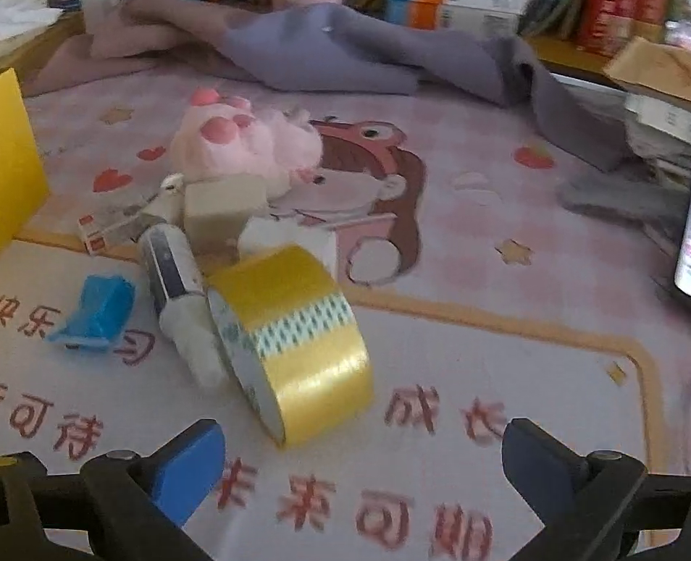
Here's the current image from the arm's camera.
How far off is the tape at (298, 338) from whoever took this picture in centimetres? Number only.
20.6
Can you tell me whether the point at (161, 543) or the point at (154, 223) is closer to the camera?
point at (161, 543)
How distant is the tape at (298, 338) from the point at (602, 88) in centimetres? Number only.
49.4
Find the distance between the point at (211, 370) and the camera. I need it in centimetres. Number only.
26.4
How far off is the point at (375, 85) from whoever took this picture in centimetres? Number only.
51.6
